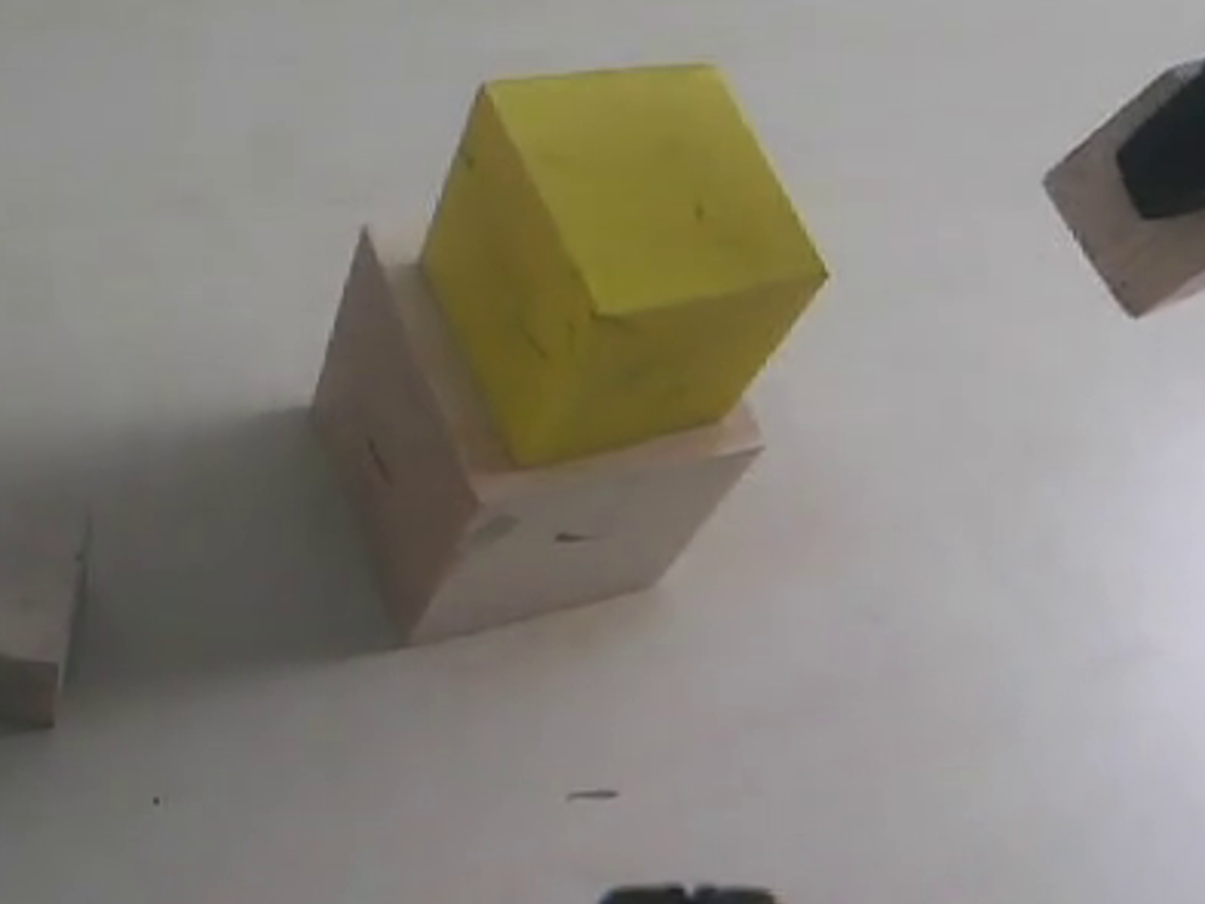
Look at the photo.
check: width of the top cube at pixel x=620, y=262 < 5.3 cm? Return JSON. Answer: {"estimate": false}
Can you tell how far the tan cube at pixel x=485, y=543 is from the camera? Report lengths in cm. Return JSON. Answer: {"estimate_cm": 36.0}
